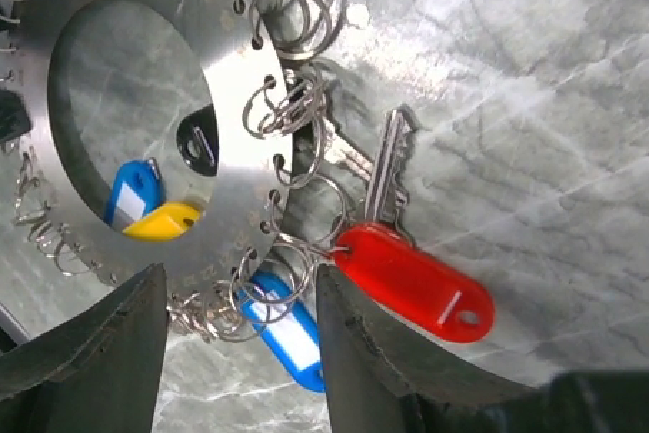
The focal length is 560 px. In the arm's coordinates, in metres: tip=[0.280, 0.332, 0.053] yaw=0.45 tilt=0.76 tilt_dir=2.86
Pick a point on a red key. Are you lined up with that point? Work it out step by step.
Red key: pixel (418, 287)
Going straight down, the gripper lands at: (315, 226)
Gap right in the image ≈ 0.036 m
Gap up in the image ≈ -0.008 m
Image right, in the arm's axes = (cos(yaw), sin(yaw)) = (cos(0.45), sin(0.45)) = (0.900, 0.435)
Image up, in the arm's axes = (-sin(yaw), cos(yaw)) = (-0.435, 0.900)
Move = gap right × image right + gap up × image up = 0.036 × (0.900, 0.435) + (-0.008) × (-0.435, 0.900) = (0.036, 0.008) m
New position = tip + move = (0.280, 0.332) + (0.036, 0.008) = (0.316, 0.340) m
Length of the move = √(0.036² + 0.008²) = 0.037 m
Lined up (within 0.02 m)? 0.037 ≥ 0.02, so no
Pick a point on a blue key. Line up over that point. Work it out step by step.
Blue key: pixel (136, 196)
Going straight down, the gripper lands at: (315, 226)
Gap right in the image ≈ -0.076 m
Gap up in the image ≈ -0.005 m (as if seen from straight overhead; perspective puts the point's pixel above the landing spot)
Image right, in the arm's axes = (cos(yaw), sin(yaw)) = (cos(0.45), sin(0.45)) = (0.900, 0.435)
Image up, in the arm's axes = (-sin(yaw), cos(yaw)) = (-0.435, 0.900)
Move = gap right × image right + gap up × image up = -0.076 × (0.900, 0.435) + (-0.005) × (-0.435, 0.900) = (-0.066, -0.038) m
New position = tip + move = (0.280, 0.332) + (-0.066, -0.038) = (0.214, 0.294) m
Length of the move = √((-0.066)² + (-0.038)²) = 0.076 m
Lined up before the move (within 0.02 m)? 0.076 ≥ 0.02, so no
